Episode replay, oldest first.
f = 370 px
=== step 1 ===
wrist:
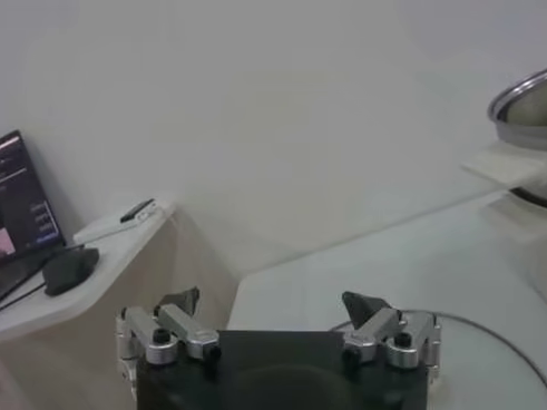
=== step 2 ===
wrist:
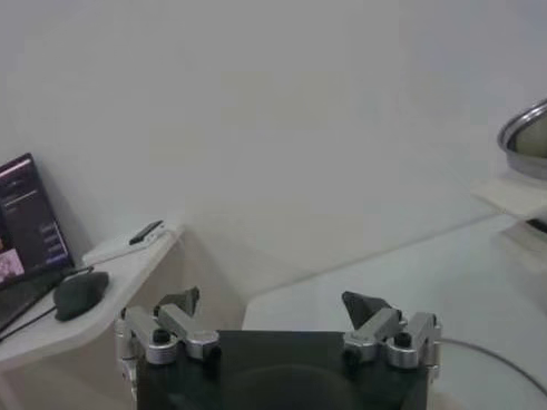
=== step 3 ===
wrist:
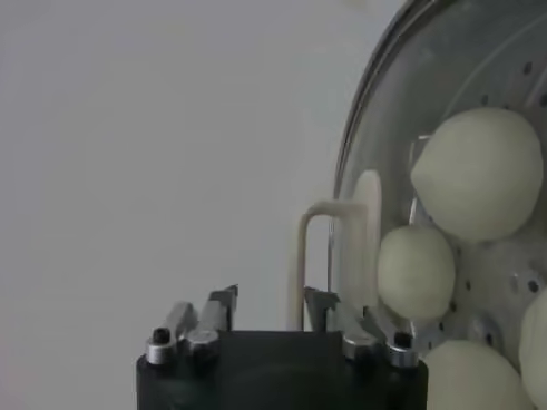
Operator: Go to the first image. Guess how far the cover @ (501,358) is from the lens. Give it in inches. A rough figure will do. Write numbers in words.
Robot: fifteen inches
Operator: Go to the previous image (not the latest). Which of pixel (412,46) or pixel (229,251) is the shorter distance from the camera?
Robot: pixel (412,46)
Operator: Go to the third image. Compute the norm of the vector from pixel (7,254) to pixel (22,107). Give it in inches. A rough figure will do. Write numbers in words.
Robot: eight inches
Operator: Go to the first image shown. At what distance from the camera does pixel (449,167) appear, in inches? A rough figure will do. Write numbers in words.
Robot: twenty-six inches
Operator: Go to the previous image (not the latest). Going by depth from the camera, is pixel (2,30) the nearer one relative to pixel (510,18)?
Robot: no
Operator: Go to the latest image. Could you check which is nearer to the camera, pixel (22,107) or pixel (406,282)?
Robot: pixel (406,282)
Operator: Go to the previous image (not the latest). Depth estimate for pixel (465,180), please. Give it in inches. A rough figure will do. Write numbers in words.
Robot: twenty-six inches
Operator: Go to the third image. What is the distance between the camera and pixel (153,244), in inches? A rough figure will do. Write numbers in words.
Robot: nineteen inches
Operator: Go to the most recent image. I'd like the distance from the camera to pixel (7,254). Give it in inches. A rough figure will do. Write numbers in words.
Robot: nineteen inches
